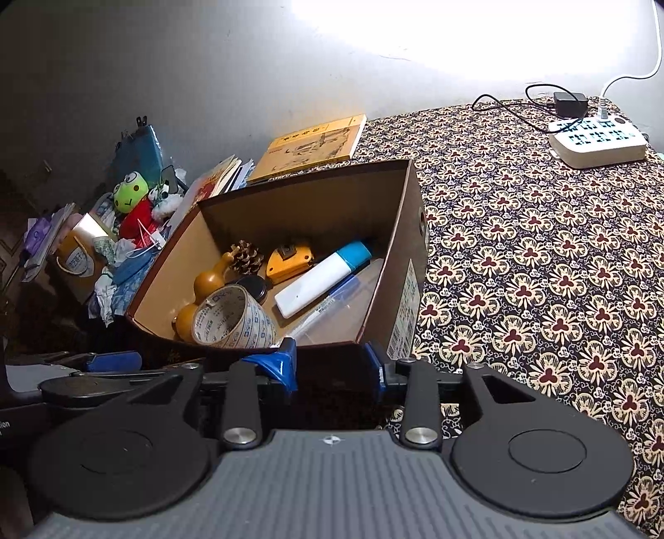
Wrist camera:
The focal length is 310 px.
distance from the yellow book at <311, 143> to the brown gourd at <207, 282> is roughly 16.6 inches
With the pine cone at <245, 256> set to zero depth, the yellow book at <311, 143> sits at 8.6 inches.
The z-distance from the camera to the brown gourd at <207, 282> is 14.0 inches.
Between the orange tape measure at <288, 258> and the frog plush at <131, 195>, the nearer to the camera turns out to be the orange tape measure.
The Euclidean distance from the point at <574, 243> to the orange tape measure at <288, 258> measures 13.9 inches.
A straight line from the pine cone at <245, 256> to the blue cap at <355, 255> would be 6.3 inches long.
